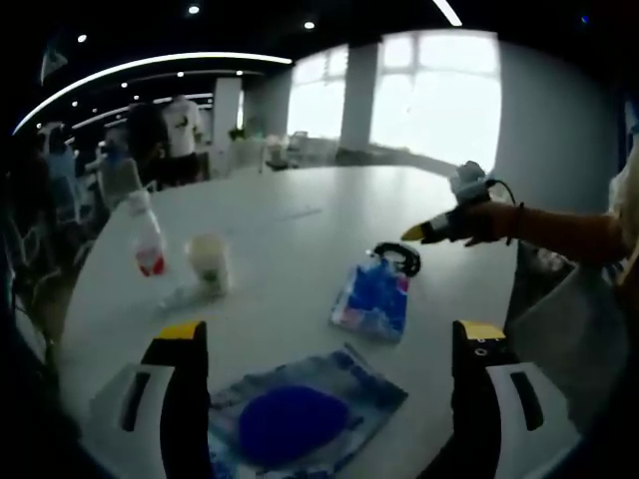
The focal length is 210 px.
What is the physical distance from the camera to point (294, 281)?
34.1 centimetres

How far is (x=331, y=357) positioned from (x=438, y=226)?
0.875 feet

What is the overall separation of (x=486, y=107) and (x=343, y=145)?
7.164 feet

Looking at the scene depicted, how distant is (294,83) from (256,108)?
1.829 m

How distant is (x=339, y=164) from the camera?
2698mm

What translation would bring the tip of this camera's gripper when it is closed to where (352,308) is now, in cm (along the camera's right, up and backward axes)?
(3.8, -5.5, -16.4)

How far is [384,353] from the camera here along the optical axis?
0.745 ft

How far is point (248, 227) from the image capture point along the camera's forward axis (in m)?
0.501

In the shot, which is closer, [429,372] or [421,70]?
[429,372]

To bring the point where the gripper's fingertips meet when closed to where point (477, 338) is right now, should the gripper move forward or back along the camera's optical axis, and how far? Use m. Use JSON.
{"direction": "back", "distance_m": 0.049}

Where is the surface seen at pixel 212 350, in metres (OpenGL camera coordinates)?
(-0.141, -0.142, -0.202)

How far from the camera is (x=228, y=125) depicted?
4479 millimetres

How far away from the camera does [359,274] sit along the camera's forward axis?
0.347 meters

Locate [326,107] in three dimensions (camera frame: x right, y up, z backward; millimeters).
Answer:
(-19, 2194, -3191)

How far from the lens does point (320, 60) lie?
2949mm

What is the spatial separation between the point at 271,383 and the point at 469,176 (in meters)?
0.403

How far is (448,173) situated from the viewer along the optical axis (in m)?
1.965

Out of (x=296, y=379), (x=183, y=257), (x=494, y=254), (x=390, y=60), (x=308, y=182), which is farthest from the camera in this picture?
(x=390, y=60)

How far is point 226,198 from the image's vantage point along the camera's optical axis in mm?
689

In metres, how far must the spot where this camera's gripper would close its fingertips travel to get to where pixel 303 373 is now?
0.114

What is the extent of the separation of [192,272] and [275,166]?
2822 millimetres

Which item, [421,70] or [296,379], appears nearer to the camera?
[296,379]

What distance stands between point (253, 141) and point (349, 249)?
199.3cm

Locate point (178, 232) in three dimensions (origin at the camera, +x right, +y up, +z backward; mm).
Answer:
(-383, 7, -445)

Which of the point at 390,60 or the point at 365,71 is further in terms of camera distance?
the point at 365,71

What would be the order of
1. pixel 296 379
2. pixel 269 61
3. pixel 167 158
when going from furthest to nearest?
1. pixel 269 61
2. pixel 167 158
3. pixel 296 379

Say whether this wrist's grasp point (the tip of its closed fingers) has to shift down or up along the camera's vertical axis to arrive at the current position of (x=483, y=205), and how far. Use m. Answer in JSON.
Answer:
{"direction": "up", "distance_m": 0.098}
